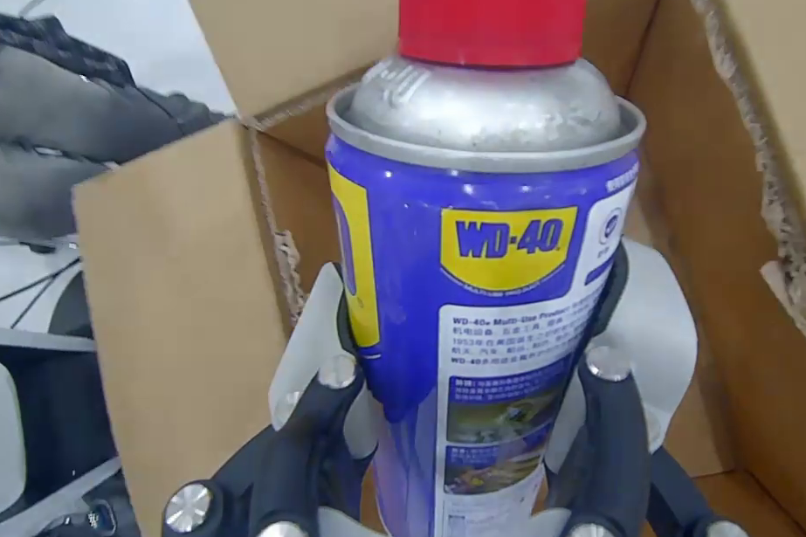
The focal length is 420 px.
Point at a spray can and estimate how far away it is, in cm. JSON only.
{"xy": [484, 154], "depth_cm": 6.5}
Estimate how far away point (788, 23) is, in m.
0.15
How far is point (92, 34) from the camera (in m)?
1.15
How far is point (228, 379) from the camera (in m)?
0.21
